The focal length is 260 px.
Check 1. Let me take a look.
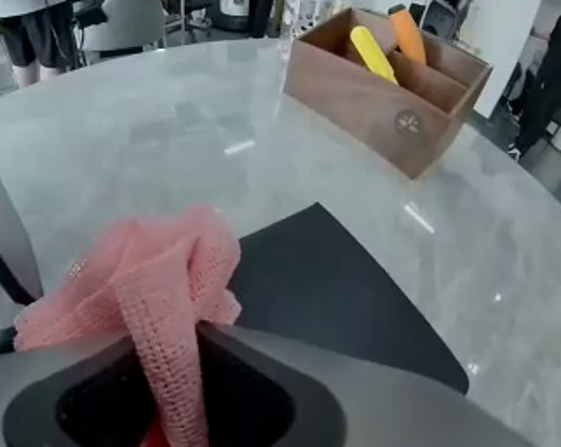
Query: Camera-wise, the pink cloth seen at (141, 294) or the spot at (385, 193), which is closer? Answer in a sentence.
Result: Pretty sure it's the pink cloth seen at (141, 294).
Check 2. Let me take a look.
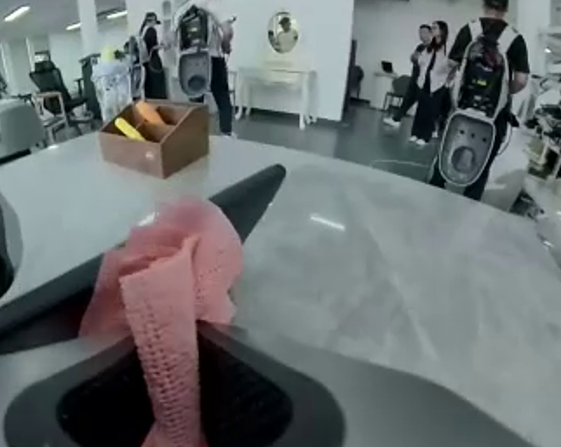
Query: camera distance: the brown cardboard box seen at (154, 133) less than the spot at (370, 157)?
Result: yep
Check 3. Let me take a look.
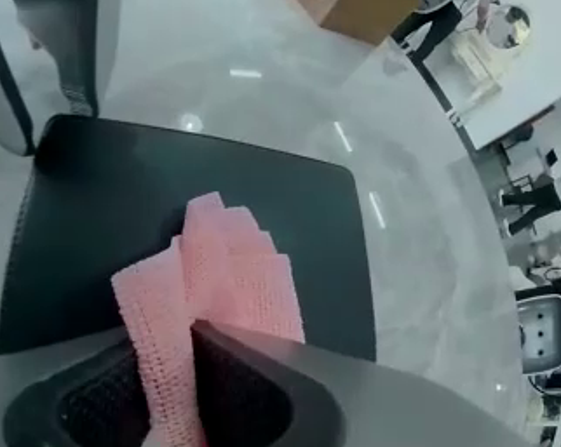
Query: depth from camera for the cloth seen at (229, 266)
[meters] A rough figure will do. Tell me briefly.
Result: About 0.13 metres.
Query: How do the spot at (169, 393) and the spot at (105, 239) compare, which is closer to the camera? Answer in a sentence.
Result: The nearer one is the spot at (169, 393).
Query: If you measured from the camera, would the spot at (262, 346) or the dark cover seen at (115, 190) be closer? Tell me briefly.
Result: Looks like the spot at (262, 346).
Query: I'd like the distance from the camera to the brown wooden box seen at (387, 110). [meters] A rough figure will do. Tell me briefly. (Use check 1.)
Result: Around 0.26 metres.
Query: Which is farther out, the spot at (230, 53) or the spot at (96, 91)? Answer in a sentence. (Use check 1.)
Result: It would be the spot at (230, 53).
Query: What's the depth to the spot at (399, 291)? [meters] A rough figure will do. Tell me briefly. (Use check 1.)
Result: Maybe 0.17 metres.
